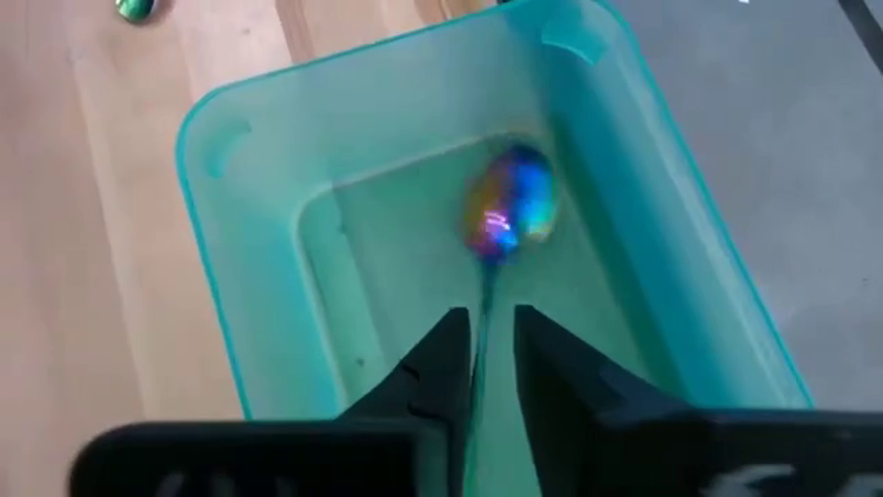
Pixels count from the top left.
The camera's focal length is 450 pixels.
Would you say the iridescent spoon at column 511, row 209 is left or right of the gripper? -> From what I can see, right.
how about the iridescent spoon at column 511, row 209, up or down from the tool axis in the gripper cam? -> Head up to aim at the iridescent spoon at column 511, row 209.
Robot, how far forward along the tool axis is the iridescent spoon at column 511, row 209 from your fingertips? Measure in metres. -> Close to 0.065 m.
